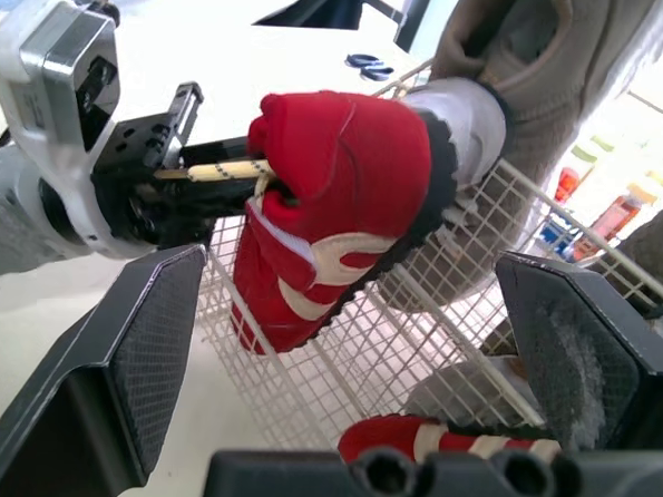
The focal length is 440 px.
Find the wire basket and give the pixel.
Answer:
[339, 361]

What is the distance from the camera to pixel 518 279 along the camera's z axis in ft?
0.313

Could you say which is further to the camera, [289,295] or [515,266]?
[289,295]

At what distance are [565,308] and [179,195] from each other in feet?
0.500

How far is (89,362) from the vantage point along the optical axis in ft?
0.194

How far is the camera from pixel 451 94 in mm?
188

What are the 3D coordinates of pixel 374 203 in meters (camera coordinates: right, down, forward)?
(0.014, -0.015, 0.144)

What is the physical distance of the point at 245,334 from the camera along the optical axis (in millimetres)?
220

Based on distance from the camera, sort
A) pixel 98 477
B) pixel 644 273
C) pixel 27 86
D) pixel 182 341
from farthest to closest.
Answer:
pixel 644 273
pixel 27 86
pixel 182 341
pixel 98 477

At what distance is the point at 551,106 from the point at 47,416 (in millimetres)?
224

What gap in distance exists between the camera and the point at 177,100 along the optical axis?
0.210 meters

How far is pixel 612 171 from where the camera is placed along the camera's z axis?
0.470 meters

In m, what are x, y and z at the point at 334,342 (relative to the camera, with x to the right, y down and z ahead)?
(0.002, 0.073, 0.343)

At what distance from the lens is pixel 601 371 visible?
0.069 metres

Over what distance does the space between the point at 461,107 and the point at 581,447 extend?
14.7 centimetres

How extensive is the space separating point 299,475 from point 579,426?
0.053 meters

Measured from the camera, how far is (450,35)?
0.229 metres

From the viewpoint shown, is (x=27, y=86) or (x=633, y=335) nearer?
(x=633, y=335)
